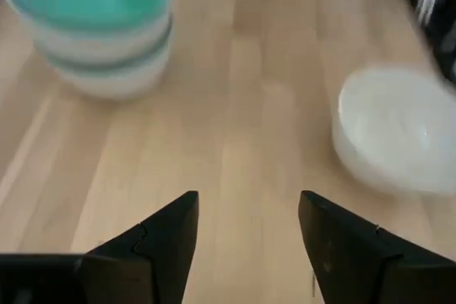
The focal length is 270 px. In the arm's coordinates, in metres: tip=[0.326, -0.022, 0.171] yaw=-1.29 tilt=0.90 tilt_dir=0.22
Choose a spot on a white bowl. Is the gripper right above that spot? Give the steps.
White bowl: pixel (410, 139)
Going straight down, the gripper lands at: (222, 271)
Error right in the picture ≈ 0.222 m
Error up in the picture ≈ 0.143 m
Picture right, in the arm's axes = (cos(yaw), sin(yaw)) = (cos(-1.29), sin(-1.29)) = (0.277, -0.961)
Picture up, in the arm's axes = (-sin(yaw), cos(yaw)) = (0.961, 0.277)
Move = error right * picture right + error up * picture up = 0.222 * (0.277, -0.961) + 0.143 * (0.961, 0.277) = (0.199, -0.174) m
New position = tip + move = (0.326, -0.022) + (0.199, -0.174) = (0.525, -0.196) m
Distance to move = sqrt(0.199^2 + (-0.174)^2) = 0.264 m
Lined up (within 0.02 m)? 0.264 >= 0.02, so no
